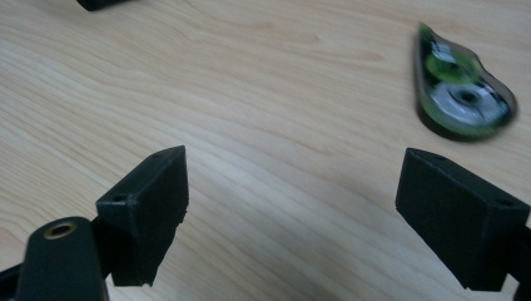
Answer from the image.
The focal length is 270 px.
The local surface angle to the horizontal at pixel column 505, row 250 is 49 deg.
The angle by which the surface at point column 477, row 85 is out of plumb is 88 deg.
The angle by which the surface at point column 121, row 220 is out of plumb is 42 deg.
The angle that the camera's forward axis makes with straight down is 33 deg.
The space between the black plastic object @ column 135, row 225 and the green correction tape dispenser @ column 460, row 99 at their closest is 13 centimetres.
